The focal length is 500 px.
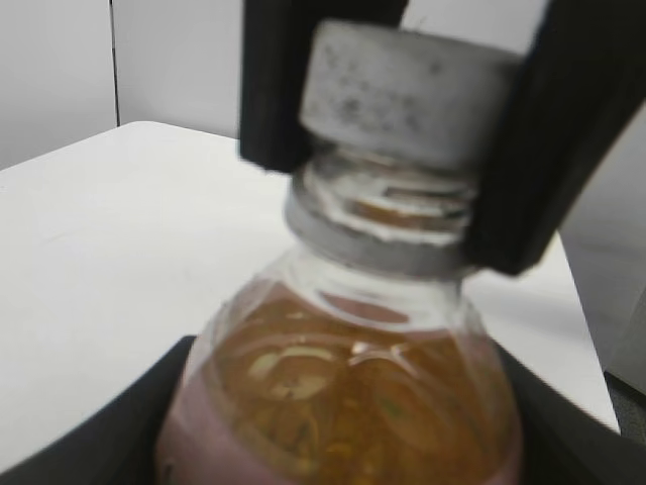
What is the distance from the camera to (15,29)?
0.595 meters

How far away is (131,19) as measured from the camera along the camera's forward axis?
694mm

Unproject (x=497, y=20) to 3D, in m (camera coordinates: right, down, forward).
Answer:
(0.194, -0.229, 0.558)

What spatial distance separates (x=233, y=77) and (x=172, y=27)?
10.5cm

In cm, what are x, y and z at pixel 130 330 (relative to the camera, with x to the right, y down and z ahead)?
(-12.8, 7.0, 33.2)

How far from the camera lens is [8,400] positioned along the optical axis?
271mm

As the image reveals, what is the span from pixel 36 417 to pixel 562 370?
1.054ft

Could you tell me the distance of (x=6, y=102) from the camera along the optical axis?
2.020 ft

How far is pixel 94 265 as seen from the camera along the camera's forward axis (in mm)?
396

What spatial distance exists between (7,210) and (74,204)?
5.5 centimetres

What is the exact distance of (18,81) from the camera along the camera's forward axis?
0.620 metres

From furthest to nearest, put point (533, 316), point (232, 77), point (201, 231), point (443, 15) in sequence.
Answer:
point (232, 77) → point (443, 15) → point (201, 231) → point (533, 316)

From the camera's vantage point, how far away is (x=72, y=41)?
0.665 metres

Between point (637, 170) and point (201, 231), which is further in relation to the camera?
point (637, 170)

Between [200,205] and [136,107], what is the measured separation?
32.4cm

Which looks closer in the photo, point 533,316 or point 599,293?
point 533,316

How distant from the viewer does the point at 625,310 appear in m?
0.649
